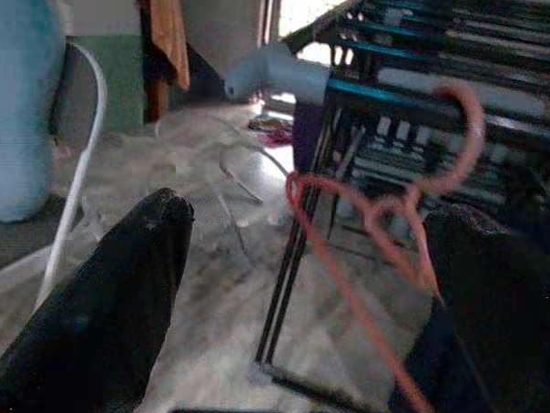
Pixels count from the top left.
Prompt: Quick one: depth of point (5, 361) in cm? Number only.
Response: 6.3

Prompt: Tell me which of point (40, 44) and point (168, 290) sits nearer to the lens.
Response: point (168, 290)

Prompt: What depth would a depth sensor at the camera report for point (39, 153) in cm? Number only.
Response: 69.9

